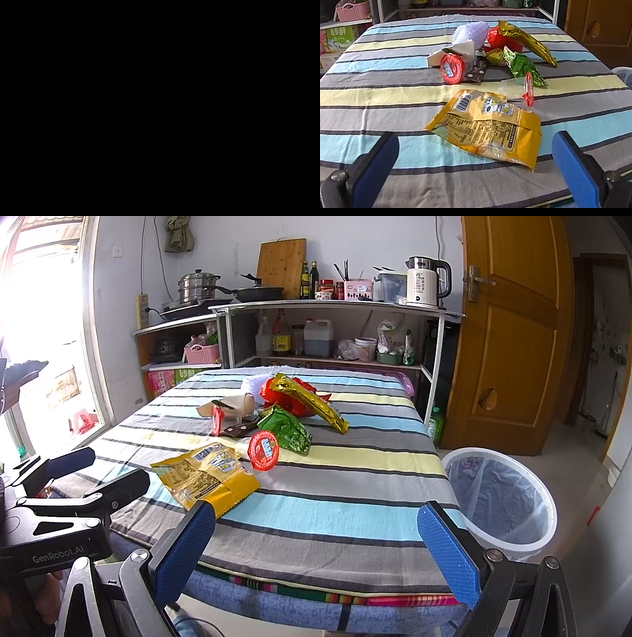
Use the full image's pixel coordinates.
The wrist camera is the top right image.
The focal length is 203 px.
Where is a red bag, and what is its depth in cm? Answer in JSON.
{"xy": [497, 36], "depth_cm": 33.0}
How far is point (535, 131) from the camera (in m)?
0.22
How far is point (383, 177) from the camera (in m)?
0.08
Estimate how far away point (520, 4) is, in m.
1.31
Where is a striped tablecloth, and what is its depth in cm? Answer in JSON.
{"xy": [352, 114], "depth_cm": 24.3}
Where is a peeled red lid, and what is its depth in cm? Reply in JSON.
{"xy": [529, 92], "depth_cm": 25.3}
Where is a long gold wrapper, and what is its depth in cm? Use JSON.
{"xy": [528, 41], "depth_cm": 34.0}
